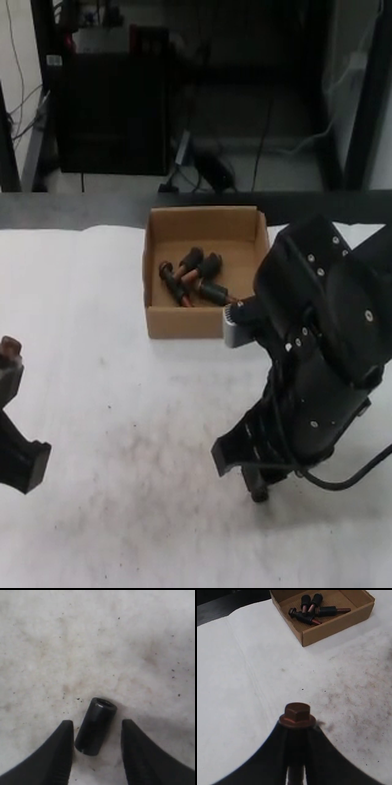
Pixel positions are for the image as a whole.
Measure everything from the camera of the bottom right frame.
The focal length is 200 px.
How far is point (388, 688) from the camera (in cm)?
32.9
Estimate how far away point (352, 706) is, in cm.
31.7
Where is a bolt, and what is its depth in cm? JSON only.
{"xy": [296, 713], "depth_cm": 10.4}
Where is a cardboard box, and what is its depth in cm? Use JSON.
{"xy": [337, 624], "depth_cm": 37.6}
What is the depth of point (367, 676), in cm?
34.3
